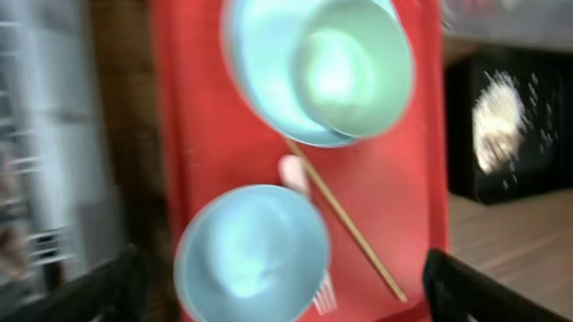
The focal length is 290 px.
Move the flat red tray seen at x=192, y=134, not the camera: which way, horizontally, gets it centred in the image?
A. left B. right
B. right
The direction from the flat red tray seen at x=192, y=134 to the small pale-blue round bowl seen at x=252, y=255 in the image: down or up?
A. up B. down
B. down
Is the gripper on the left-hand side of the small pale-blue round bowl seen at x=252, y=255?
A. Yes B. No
B. No
